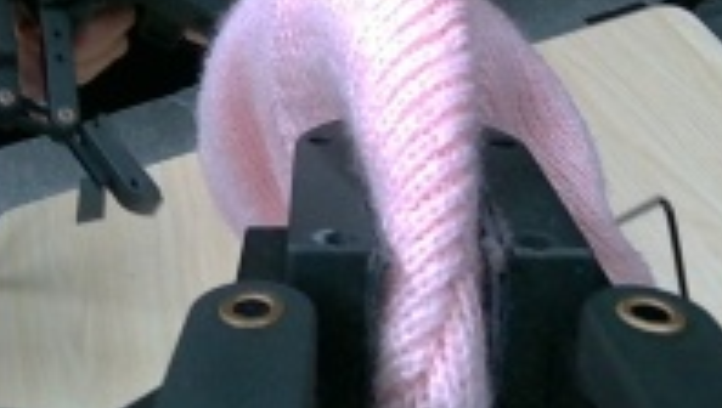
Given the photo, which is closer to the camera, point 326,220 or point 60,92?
point 326,220

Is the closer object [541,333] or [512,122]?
[541,333]

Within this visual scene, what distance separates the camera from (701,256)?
52.1cm

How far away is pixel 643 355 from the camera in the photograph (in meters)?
0.066

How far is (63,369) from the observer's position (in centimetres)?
51.8

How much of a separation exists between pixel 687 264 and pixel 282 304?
0.497 meters

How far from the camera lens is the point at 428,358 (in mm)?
79

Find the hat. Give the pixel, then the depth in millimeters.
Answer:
[410,162], 82 millimeters

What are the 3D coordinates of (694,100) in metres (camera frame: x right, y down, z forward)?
(0.249, -0.079, 0.600)

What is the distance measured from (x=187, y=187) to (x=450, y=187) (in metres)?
0.538

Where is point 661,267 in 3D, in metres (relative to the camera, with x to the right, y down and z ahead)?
(0.191, 0.039, 0.520)

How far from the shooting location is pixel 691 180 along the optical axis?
558 millimetres

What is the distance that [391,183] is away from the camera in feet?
0.272

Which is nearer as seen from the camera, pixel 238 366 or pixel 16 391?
pixel 238 366

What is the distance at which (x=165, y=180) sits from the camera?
0.608 m

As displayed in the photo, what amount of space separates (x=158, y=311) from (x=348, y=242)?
0.484 meters

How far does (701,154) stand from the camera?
1.868 ft
